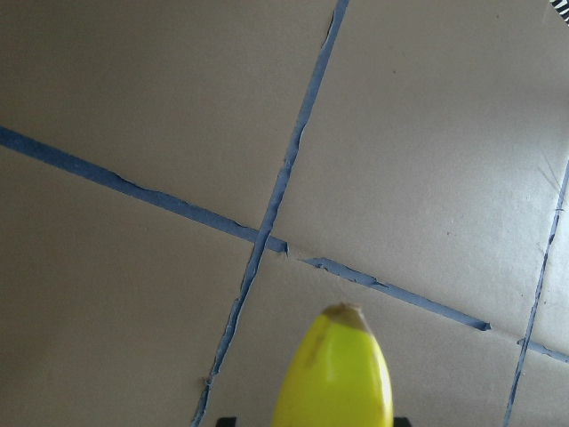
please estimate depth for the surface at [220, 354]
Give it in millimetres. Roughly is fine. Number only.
301

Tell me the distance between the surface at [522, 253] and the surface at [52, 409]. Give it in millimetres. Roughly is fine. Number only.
498

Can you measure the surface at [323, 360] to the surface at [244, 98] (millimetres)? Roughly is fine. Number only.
216

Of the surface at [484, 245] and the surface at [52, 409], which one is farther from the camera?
surface at [484, 245]

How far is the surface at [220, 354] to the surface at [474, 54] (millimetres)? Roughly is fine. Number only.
390

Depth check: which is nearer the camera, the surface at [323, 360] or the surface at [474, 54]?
surface at [323, 360]

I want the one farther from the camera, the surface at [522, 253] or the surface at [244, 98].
surface at [522, 253]

